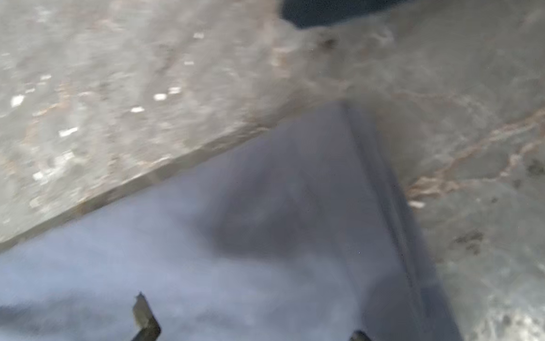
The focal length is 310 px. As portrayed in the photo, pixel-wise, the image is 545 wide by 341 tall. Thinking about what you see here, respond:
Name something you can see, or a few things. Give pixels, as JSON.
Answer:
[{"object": "blue-grey cloth", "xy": [210, 272]}]

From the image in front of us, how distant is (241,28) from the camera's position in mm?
111

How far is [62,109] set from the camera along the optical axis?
147 mm

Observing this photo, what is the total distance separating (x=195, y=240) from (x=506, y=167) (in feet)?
0.35

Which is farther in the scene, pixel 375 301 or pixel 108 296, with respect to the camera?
pixel 108 296

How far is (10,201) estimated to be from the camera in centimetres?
17.0

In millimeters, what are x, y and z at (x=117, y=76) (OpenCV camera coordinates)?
(-68, -39, 133)

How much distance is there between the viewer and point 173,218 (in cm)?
13.2

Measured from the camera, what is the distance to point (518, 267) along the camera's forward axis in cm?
9.5

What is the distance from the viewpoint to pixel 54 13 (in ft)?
0.46

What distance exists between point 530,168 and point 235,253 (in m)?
0.10

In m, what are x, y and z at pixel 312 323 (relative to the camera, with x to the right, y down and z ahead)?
(0.014, 0.053, 0.118)

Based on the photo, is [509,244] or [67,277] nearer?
[509,244]

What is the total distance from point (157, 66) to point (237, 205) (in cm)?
6.2

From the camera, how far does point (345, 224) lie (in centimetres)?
10.9

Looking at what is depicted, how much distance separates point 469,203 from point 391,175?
23 millimetres

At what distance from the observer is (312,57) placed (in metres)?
0.10

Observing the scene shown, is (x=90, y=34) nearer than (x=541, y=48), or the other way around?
(x=541, y=48)
